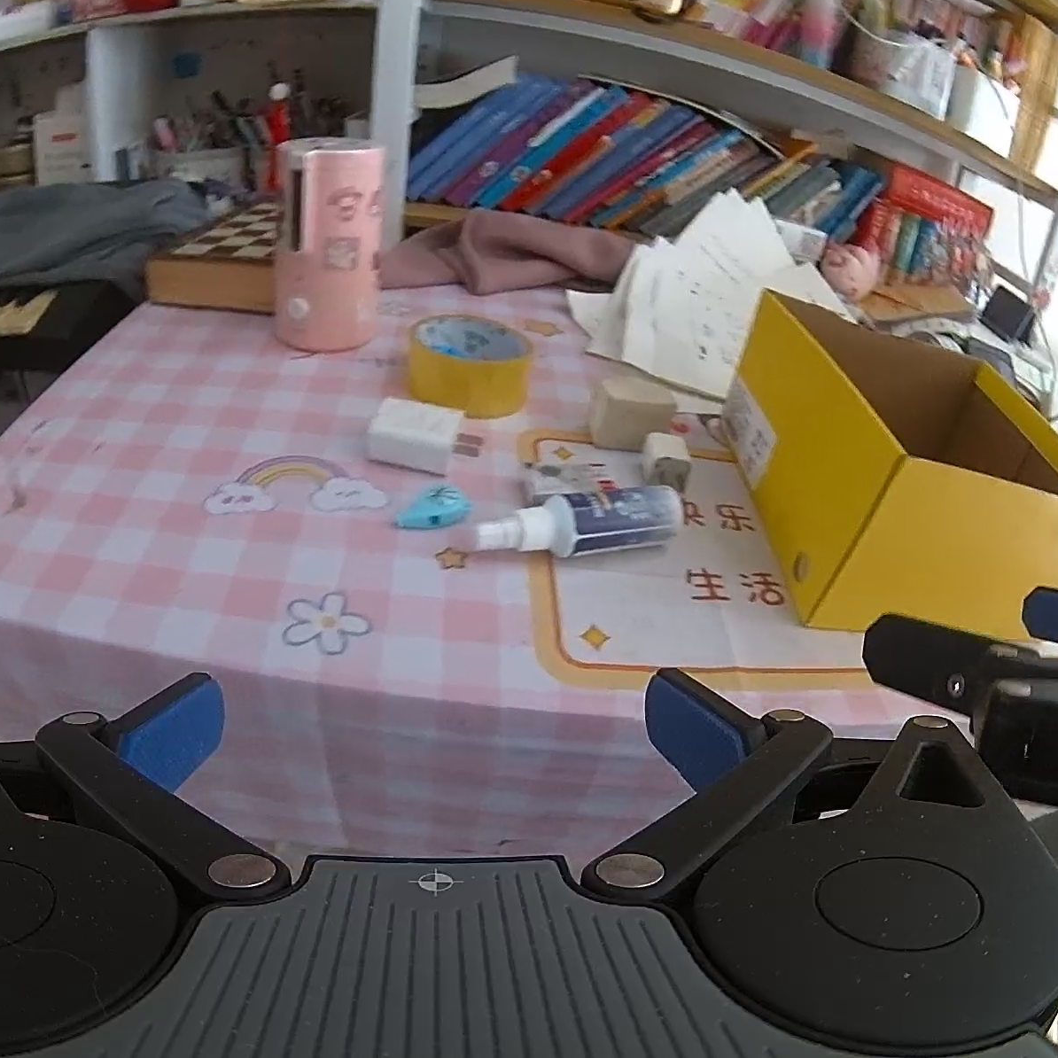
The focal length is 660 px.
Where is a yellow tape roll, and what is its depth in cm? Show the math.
Pixel: (470, 365)
Opposite edges: (406, 359), (528, 373)
Size in the image = sqrt((528 - 406)**2 + (373 - 359)**2) = 123 px
Real size ~ 8.6 cm
Distance from the camera = focal length * real size / size in the image = 660 * 8.6 / 123 = 46.1 cm
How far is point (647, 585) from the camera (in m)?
0.35
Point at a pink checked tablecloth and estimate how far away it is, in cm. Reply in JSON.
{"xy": [127, 509], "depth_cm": 35.2}
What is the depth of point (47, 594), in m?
0.30
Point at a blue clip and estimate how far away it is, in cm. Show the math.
Pixel: (432, 509)
Opposite edges: (395, 515), (469, 501)
Size in the image = sqrt((469 - 395)**2 + (515 - 501)**2) = 75 px
Real size ~ 4.2 cm
Distance from the camera = focal length * real size / size in the image = 660 * 4.2 / 75 = 37.0 cm
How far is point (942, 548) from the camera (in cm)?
27.5
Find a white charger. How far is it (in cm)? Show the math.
Pixel: (415, 436)
Opposite edges: (369, 425), (454, 445)
Size in the image = sqrt((454 - 369)**2 + (445 - 425)**2) = 87 px
Real size ~ 5.3 cm
Distance from the camera = focal length * real size / size in the image = 660 * 5.3 / 87 = 40.2 cm
